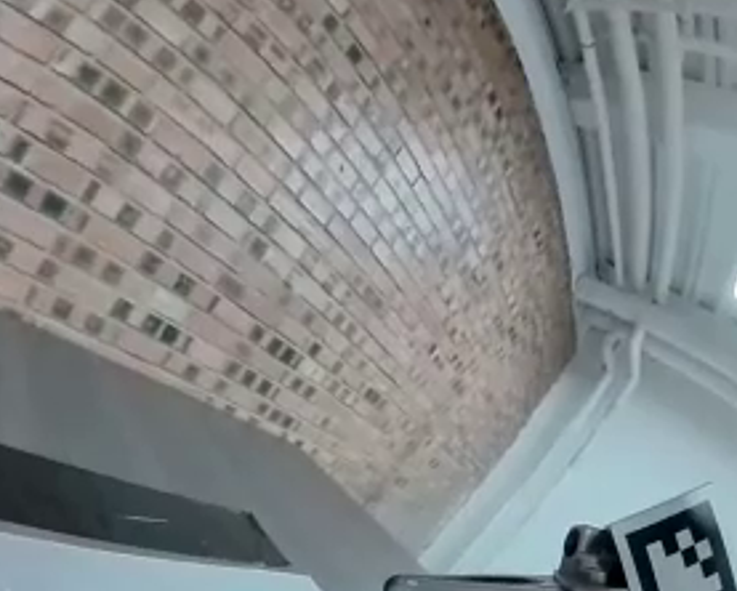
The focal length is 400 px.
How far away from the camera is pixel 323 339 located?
1.076 meters

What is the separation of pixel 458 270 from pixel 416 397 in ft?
1.540

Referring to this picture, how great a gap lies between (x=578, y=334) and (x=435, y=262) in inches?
66.11

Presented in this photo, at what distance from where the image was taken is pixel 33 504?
0.197 m

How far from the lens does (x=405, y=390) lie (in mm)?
1422

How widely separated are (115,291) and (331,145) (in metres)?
0.564

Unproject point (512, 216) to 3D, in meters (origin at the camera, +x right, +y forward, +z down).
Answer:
(0.520, 1.578, -0.293)

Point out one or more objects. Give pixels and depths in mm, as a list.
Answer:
- sheet [41,589]: 137 mm

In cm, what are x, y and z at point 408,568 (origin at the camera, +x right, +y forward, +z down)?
(11.7, 71.6, 53.7)

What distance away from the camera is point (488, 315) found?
1.664 metres

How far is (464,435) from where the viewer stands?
1.906 meters

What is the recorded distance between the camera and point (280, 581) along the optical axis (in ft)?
1.137

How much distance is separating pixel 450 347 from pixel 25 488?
1452mm

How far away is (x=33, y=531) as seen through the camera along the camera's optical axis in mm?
174

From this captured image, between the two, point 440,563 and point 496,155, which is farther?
point 440,563

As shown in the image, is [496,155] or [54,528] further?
[496,155]

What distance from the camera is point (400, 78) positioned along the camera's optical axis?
3.396 ft

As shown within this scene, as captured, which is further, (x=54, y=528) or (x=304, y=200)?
(x=304, y=200)
